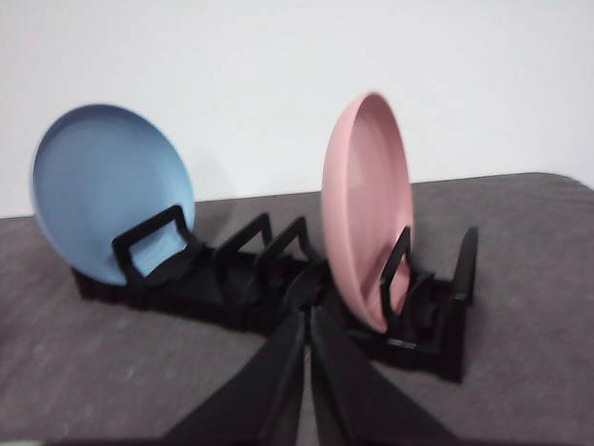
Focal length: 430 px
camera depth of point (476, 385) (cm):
32.2
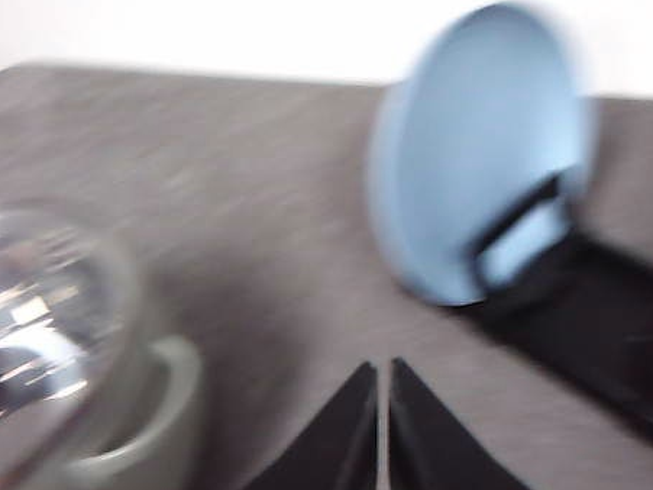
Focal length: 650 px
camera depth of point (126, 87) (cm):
86.1
